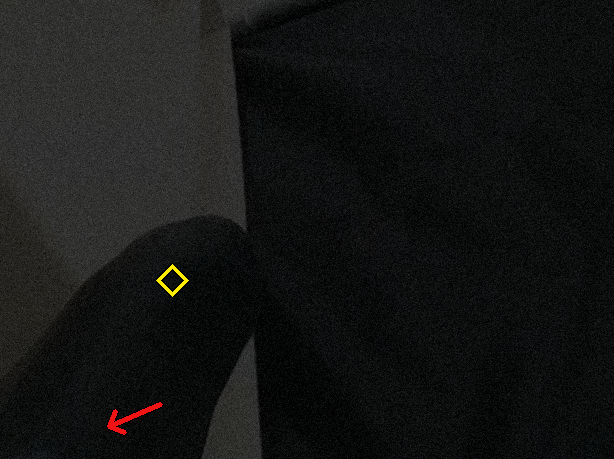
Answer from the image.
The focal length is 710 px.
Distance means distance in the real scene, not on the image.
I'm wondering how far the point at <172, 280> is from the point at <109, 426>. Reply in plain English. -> The distance is about 0.8 inches.
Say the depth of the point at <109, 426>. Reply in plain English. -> It's roughly 2.5 inches from the lens.
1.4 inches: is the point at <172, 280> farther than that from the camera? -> yes
